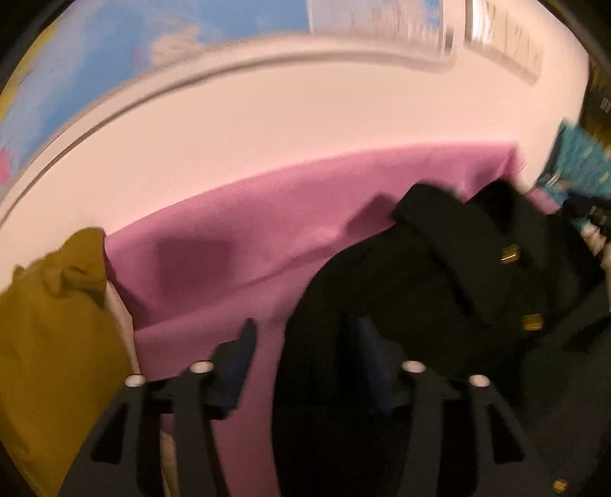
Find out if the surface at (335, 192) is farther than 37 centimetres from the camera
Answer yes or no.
no

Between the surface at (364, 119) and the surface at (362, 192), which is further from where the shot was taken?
the surface at (362, 192)

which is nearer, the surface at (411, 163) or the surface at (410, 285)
the surface at (410, 285)

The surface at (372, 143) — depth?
around 18.5 centimetres

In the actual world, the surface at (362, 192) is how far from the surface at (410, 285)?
around 10.6 centimetres

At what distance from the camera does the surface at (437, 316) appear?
around 11.8 centimetres

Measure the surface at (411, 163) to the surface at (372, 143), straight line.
around 4.8 centimetres

